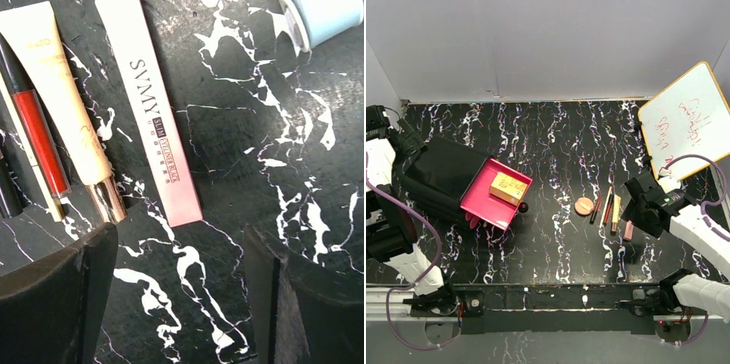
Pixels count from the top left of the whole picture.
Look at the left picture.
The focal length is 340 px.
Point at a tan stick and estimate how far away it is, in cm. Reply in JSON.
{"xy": [15, 110], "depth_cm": 19.7}
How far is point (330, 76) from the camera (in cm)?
17.8
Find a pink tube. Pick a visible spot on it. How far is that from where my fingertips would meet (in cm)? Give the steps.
Where the fingertips would meet: pixel (178, 231), depth ≈ 14.9 cm
Pink tube: pixel (149, 109), depth ≈ 18.0 cm
Ahead = object depth − fingertip depth = 18.0 − 14.9 = 3.1 cm
Right of the fingertips ≈ -1.7 cm
Down from the fingertips ≈ -6.1 cm
Straight-line distance = √(ahead² + right² + down²) = √(3.1² + (-1.7)² + (-6.1)²) = 7.1 cm
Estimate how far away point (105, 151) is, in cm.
20.8
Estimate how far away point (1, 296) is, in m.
0.069
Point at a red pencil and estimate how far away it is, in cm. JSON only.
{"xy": [32, 126], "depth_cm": 19.5}
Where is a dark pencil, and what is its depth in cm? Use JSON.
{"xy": [11, 59], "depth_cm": 18.0}
